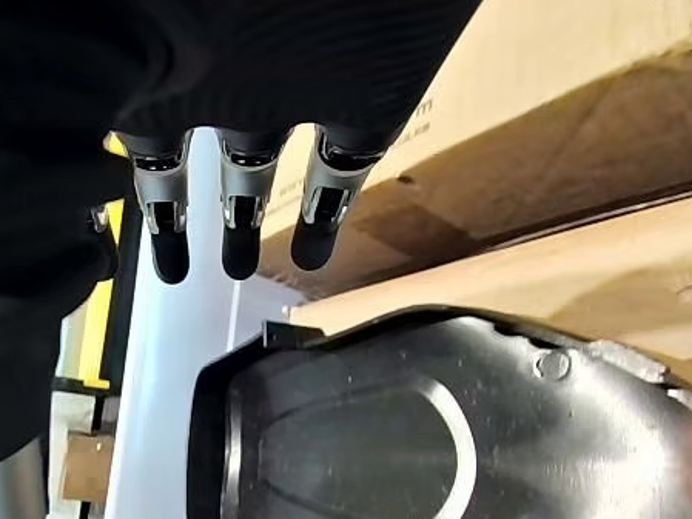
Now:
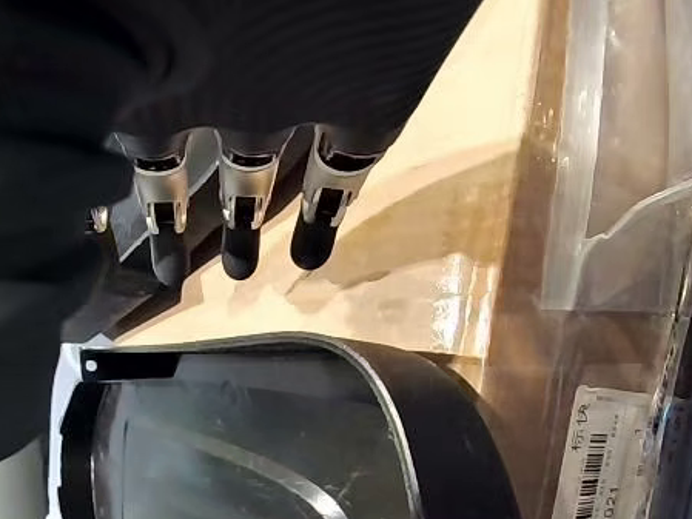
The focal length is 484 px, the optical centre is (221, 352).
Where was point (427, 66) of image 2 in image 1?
on the gripper
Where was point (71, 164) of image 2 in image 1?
on the gripper
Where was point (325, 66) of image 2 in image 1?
on the gripper
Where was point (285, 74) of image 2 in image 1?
on the gripper
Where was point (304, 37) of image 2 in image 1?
on the gripper
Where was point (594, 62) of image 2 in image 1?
out of view
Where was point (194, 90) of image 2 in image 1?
on the gripper
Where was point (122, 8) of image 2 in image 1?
on the gripper
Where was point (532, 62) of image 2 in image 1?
out of view
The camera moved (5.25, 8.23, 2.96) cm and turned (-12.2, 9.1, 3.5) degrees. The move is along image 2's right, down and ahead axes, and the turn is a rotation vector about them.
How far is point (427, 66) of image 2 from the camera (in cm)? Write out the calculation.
In image 1: it moves with the camera, so can't triangulate
Depth ≈ 6.9 cm
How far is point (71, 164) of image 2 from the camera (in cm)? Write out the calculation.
In image 1: it moves with the camera, so can't triangulate
Depth ≈ 5.0 cm
